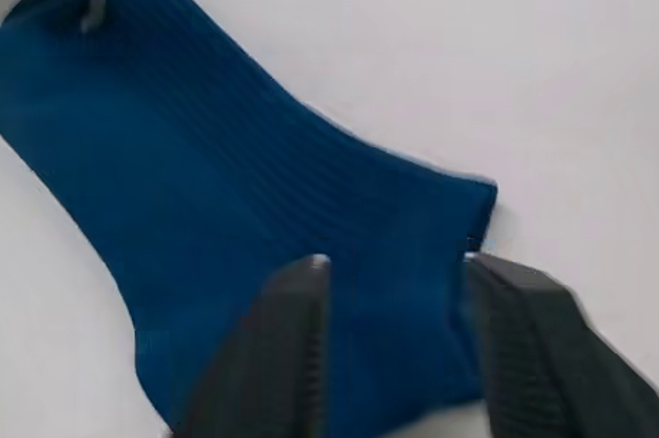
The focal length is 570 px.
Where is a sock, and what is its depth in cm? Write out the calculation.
Location: (198, 176)
Endpoints: (136, 363), (296, 102)
Apparent size = sqrt((296 - 136)^2 + (363 - 102)^2) = 306 px
Actual size: about 8.7 cm
Distance from the camera = focal length * actual size / apparent size = 570 * 8.7 / 306 = 16.2 cm
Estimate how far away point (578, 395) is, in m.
0.062
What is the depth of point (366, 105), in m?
0.190
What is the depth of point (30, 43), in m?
0.190
